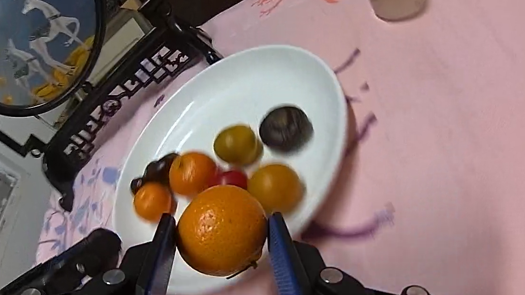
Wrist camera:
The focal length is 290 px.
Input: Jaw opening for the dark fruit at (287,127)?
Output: 4 cm
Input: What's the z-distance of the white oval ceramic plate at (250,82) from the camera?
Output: 31 cm
